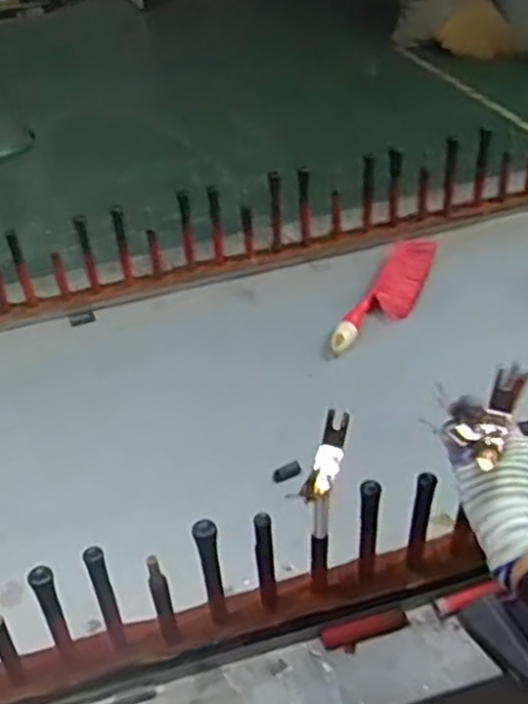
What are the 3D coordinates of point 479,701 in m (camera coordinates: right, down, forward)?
(0.219, 0.359, 0.782)

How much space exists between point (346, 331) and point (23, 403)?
19.97 inches

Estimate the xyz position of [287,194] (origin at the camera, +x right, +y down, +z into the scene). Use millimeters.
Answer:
(36, -256, 1238)

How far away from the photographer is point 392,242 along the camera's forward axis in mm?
1266

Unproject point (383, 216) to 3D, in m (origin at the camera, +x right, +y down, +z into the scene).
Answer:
(0.200, -0.230, 1.310)

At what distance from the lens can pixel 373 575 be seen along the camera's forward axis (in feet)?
2.524

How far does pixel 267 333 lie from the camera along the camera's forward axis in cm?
117.2

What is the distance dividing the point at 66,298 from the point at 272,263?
0.354 metres

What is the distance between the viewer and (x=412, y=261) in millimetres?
1218

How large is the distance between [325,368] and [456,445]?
1.517 ft

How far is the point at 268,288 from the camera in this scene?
1270 millimetres

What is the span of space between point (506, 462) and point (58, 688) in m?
0.462

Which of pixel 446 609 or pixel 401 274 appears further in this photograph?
pixel 401 274

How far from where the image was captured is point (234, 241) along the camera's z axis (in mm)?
1256

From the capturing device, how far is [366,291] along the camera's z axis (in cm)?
119.1

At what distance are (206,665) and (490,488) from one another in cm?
32.3

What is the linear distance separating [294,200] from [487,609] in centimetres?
80.8

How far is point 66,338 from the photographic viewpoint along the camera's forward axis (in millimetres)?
1181

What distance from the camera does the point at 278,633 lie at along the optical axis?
0.747 m
